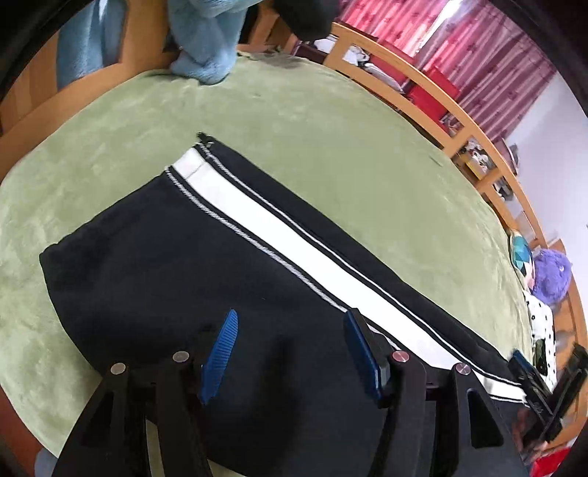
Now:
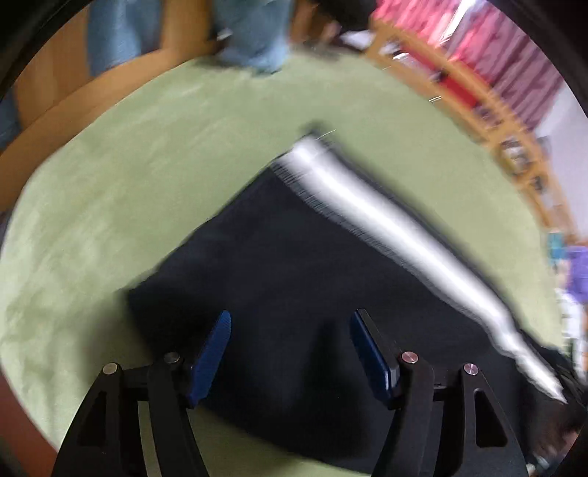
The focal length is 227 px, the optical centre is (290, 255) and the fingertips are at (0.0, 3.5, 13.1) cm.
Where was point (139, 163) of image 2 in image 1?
[85, 165]
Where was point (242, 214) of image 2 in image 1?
[129, 208]
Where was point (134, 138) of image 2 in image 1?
[85, 143]
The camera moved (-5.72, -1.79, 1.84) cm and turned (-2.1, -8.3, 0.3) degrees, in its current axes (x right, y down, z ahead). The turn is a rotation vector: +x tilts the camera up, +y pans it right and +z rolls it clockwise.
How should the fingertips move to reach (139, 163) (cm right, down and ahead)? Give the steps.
Match in image 1: (85, 165)
Lens distortion: too large to triangulate
Estimated depth ≈ 15.2 cm
Right of the camera ≈ -13.1 cm
Down from the camera ≈ -7.9 cm
Offset = (right, down, depth) - fingertips = (-13.1, -7.9, 15.2) - (0.0, 3.5, 13.1) = (-13.1, -11.4, 2.1) cm
Between the fingers? no
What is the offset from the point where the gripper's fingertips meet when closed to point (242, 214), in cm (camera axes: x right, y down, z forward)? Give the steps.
Match in image 1: (129, 208)
Lens distortion: too large to triangulate
Estimated depth ≈ 13.8 cm
Right of the camera = (x - centre x) · depth / focal length = (242 - 290) · 13.8 / 227 = -2.9 cm
Down from the camera = (y - centre y) · depth / focal length = (214 - 255) · 13.8 / 227 = -2.5 cm
Offset = (right, down, depth) - fingertips = (-2.9, -2.5, 13.8) - (0.0, 3.5, 13.1) = (-2.9, -6.0, 0.7) cm
Between the fingers? no
